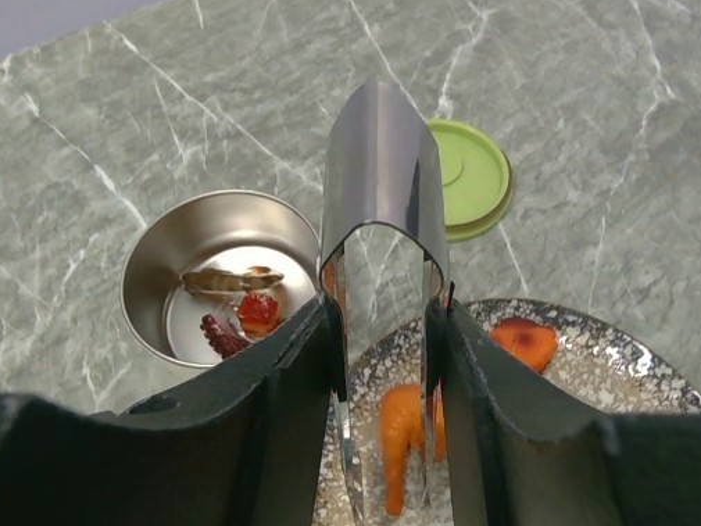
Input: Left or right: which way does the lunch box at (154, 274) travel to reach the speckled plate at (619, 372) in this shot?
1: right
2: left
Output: 1
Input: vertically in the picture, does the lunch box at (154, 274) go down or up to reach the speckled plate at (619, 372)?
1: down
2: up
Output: 1
